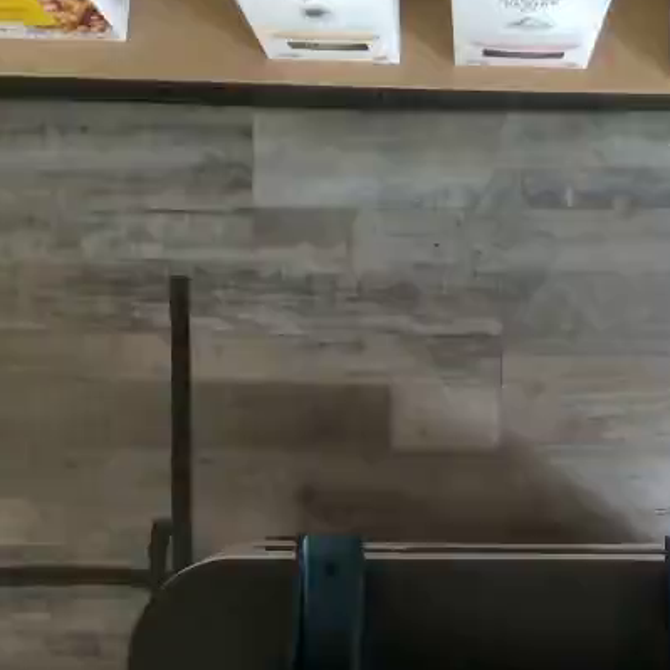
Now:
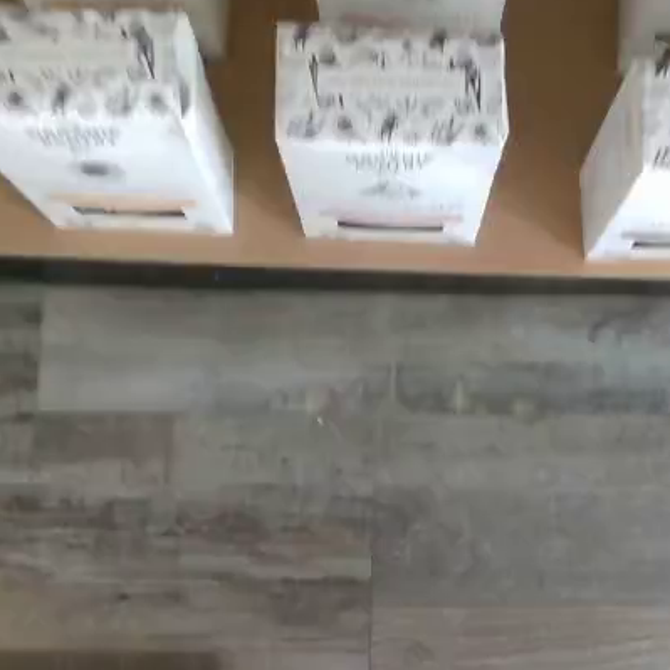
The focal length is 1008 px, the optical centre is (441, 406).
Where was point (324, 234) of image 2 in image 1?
[470, 61]
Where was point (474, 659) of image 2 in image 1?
[578, 393]
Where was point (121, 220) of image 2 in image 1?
[320, 55]
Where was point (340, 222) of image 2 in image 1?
[484, 51]
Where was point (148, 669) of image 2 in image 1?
[340, 395]
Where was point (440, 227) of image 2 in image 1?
[561, 54]
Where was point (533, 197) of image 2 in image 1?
[633, 31]
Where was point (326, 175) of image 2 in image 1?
[482, 12]
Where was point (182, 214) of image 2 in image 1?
[366, 47]
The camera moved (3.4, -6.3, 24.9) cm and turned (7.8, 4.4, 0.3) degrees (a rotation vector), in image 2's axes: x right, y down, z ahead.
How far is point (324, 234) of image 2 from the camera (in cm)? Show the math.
Match in image 1: (470, 61)
Lens distortion: small
With the camera's turn undone = (470, 61) rotated by (-7.8, -4.4, -0.3) degrees = (391, 208)
Disparity in x = 391 - 324 = 67 px
Pixels from centre = 391 - 441 = -50 px
Depth = (focal length * move right - pixels from centre * move ahead) / disparity = (1008 * 3.4 - (-50) * 24.9) / 67 = (3427.2 - (-1245)) / 67 = 4672.2 / 67 = 69.7 cm
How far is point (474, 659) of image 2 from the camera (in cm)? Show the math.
Match in image 1: (578, 393)
Lens distortion: small
With the camera's turn undone = (578, 393) rotated by (-7.8, -4.4, -0.3) degrees = (501, 530)
Disparity in y = 530 - 659 = -129 px
Pixels from centre = 530 - 406 = 124 px
Depth = (focal length * move down - pixels from centre * move ahead) / disparity = (1008 * (-6.3) - 124 * 24.9) / (-129) = (-6350.4 - 3087.6) / (-129) = -9438 / (-129) = 73.2 cm
